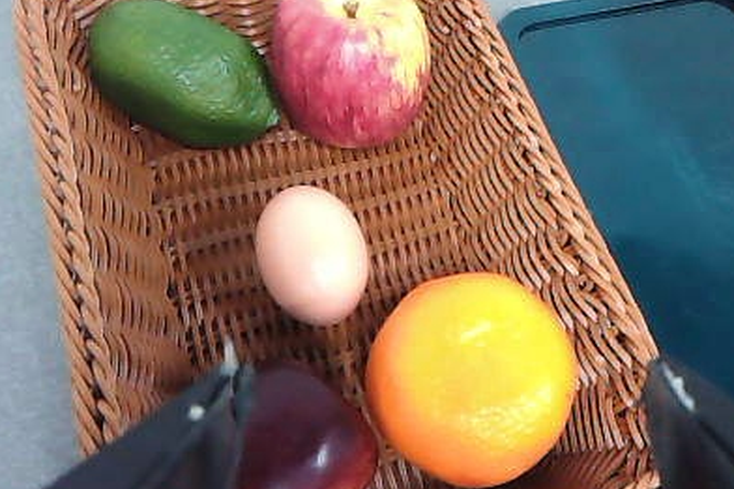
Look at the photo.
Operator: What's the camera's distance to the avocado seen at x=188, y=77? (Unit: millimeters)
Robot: 353 mm
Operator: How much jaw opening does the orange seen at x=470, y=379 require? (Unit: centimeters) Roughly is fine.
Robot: 7 cm
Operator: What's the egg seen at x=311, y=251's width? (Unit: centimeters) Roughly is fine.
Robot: 4 cm
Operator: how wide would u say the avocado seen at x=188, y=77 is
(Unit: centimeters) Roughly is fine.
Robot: 5 cm
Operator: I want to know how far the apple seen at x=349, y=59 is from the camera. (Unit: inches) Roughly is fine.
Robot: 14 in
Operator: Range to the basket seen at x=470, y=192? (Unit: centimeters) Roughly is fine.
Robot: 39 cm
